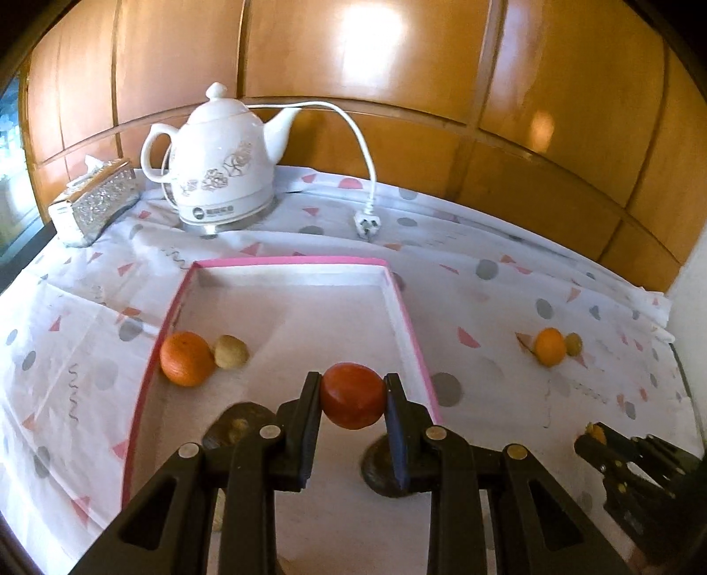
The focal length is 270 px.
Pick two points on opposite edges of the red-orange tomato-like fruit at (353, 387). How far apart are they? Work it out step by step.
Real size ≈ 2.8 cm
Opposite edges: (353, 362), (353, 430)
Size in the image = 430 − 362 = 68 px
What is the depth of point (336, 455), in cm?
15.0
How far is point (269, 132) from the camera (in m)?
0.277
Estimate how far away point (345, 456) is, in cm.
15.0
